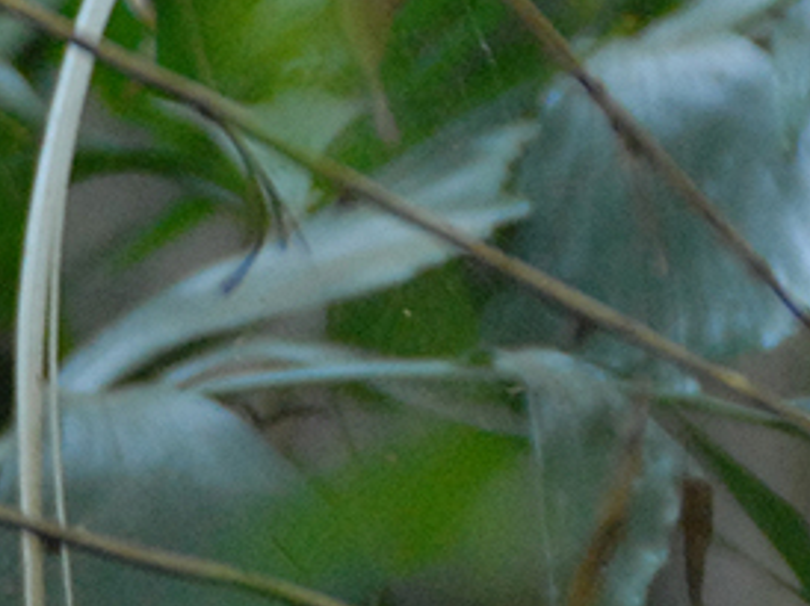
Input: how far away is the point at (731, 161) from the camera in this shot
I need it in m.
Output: That's 0.775 m.
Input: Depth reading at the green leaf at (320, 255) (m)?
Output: Roughly 0.765 m from the viewpoint.
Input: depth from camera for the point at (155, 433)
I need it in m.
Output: 0.749 m, roughly.
